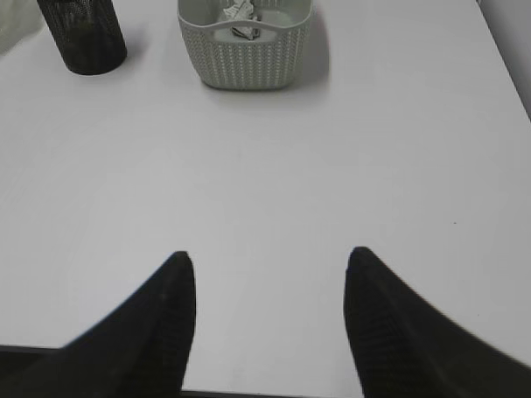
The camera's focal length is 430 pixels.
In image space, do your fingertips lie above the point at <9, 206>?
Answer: no
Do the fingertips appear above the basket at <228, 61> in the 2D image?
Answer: no
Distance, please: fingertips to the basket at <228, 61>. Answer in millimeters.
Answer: 389 mm
